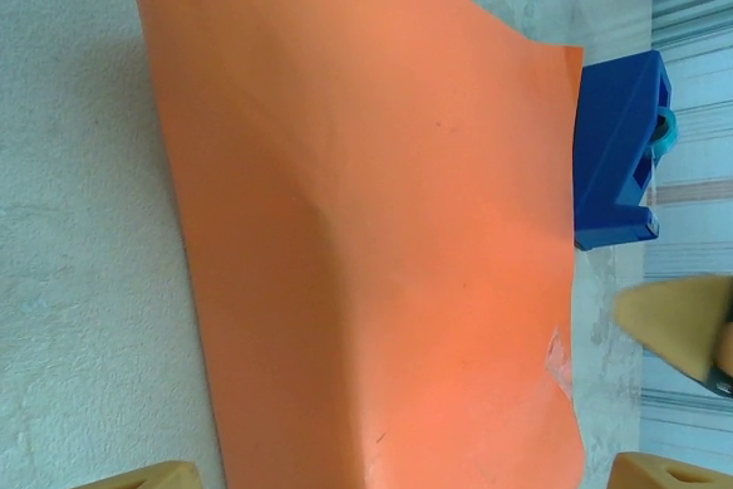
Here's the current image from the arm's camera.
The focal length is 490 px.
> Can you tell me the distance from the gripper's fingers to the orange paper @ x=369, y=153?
Roughly 74 millimeters.
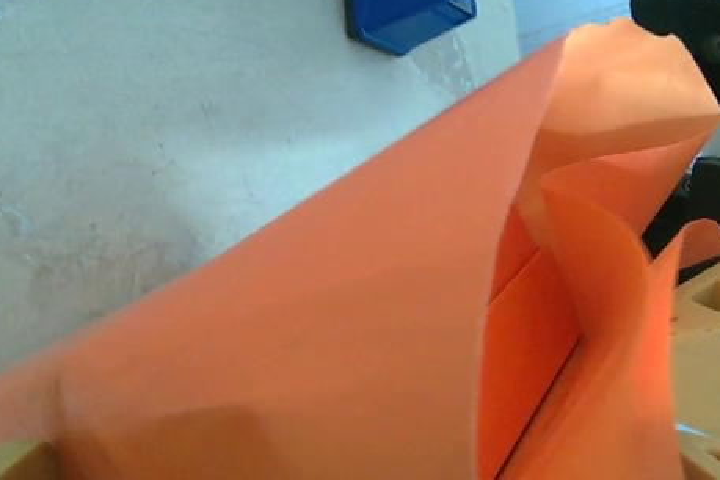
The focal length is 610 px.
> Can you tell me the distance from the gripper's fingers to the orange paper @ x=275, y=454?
Roughly 24 millimeters.
